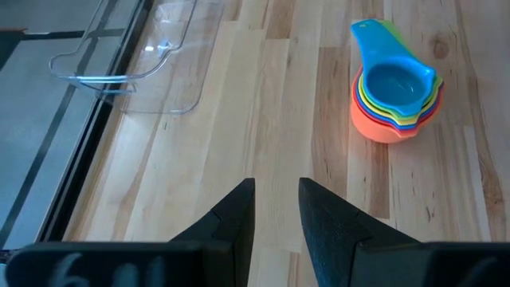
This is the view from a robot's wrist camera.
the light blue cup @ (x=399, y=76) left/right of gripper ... right
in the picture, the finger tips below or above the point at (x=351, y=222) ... above
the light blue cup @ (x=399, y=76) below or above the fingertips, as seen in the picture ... above
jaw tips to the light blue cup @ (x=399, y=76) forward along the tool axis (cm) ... 18
